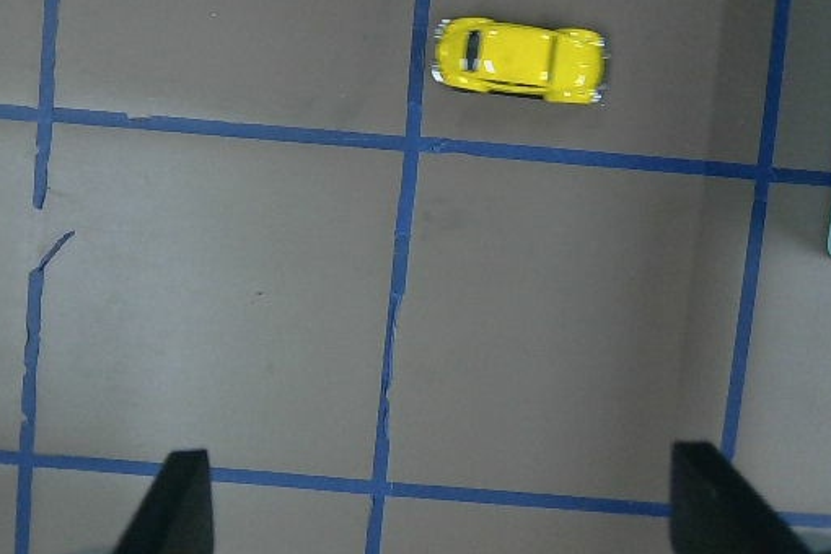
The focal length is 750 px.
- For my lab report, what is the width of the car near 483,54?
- Close to 4.3 centimeters.
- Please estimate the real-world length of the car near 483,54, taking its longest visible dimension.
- Around 11.2 centimeters, longest side.
